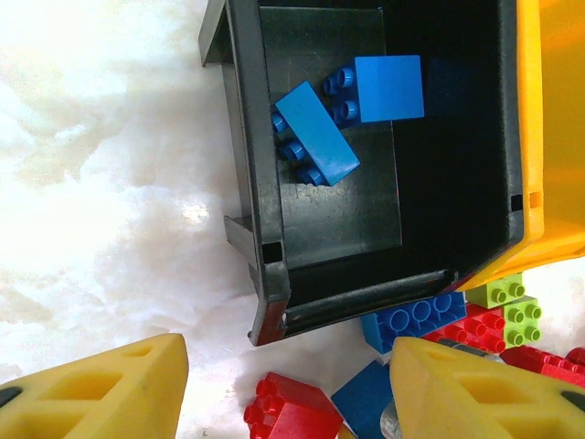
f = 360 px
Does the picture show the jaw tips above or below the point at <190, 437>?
Above.

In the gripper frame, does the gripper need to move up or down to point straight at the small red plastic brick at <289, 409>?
down

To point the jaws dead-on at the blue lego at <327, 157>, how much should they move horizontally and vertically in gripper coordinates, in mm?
18 right, 24 up

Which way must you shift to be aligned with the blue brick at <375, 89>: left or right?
right

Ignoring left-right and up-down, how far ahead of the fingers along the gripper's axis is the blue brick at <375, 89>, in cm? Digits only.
12.0

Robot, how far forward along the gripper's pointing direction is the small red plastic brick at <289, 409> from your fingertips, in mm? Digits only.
54

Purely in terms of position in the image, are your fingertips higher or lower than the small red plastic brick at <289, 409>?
Higher.

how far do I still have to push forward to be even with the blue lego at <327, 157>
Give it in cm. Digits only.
10.0

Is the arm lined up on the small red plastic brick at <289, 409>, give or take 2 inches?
Nope.

